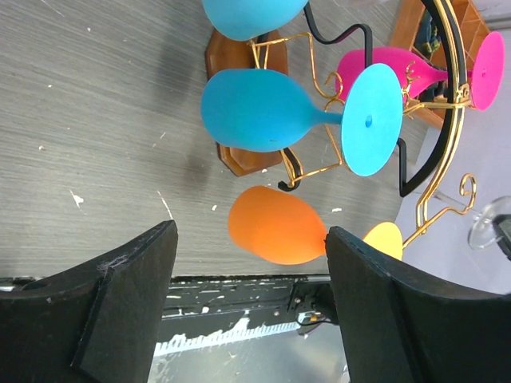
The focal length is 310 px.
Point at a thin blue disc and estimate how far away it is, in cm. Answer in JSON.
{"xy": [373, 109], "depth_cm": 21.2}
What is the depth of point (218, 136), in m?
0.305
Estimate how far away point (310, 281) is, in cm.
68.5
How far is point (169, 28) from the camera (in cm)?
37.6
